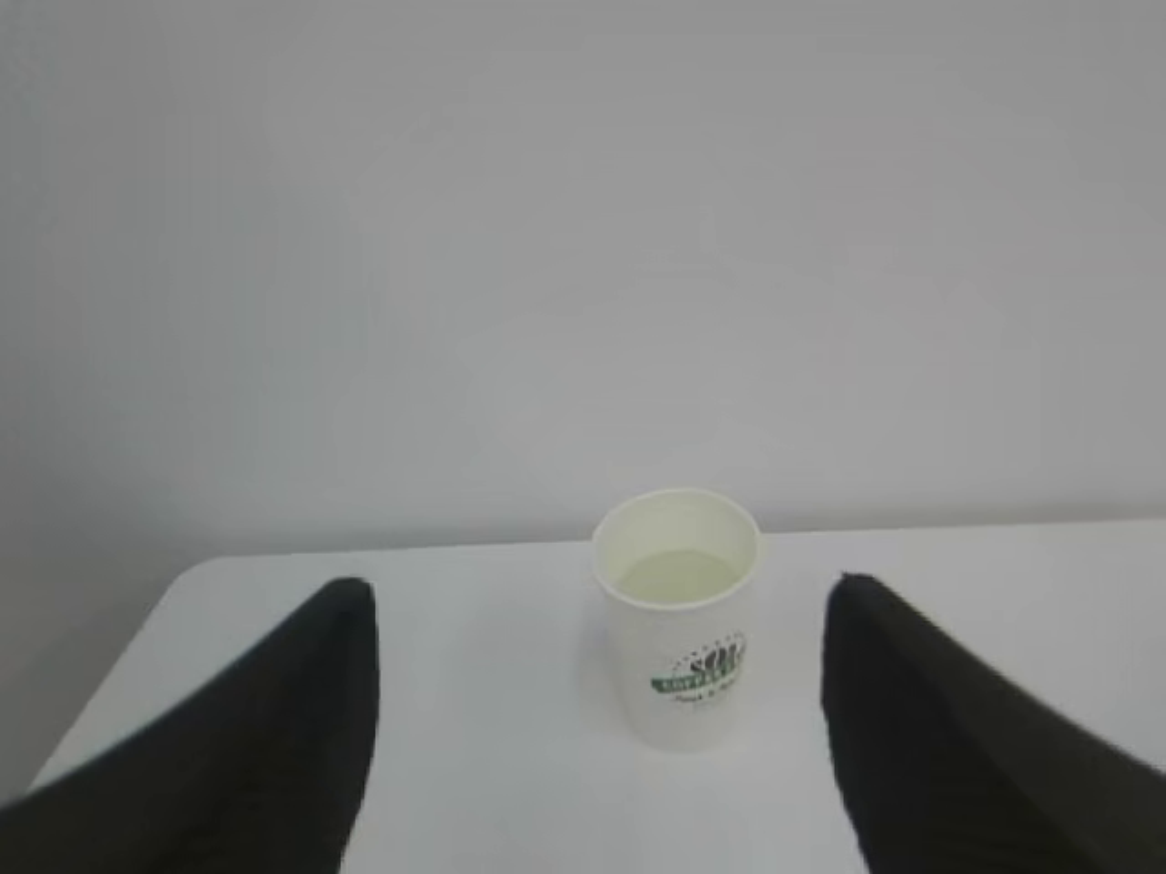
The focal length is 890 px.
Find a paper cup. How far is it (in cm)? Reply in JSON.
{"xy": [678, 609], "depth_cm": 37.4}
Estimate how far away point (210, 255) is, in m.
0.524
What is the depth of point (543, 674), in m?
0.508
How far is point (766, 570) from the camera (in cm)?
56.2
